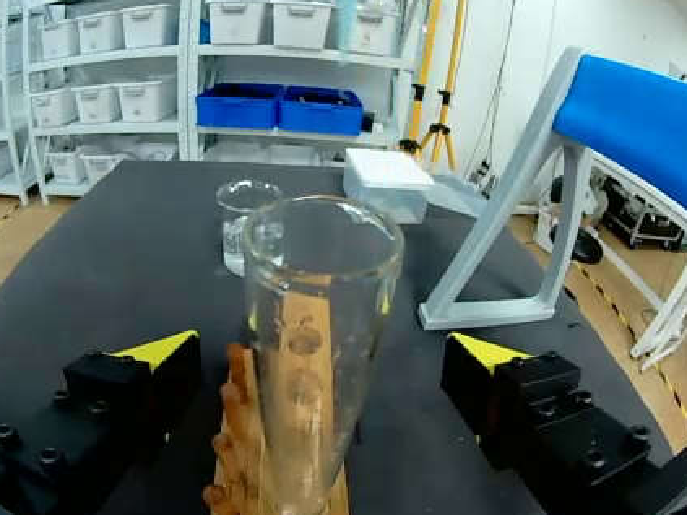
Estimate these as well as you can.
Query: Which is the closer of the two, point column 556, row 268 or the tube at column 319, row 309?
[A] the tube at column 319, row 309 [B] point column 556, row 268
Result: [A] the tube at column 319, row 309
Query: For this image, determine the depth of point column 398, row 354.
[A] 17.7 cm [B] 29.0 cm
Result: [B] 29.0 cm
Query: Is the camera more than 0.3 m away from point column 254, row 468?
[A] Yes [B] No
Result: [B] No
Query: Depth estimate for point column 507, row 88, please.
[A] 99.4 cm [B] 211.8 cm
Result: [B] 211.8 cm
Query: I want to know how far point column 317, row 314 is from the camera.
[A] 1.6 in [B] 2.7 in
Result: [B] 2.7 in
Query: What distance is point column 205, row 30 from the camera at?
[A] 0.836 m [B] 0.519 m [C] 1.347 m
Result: [C] 1.347 m
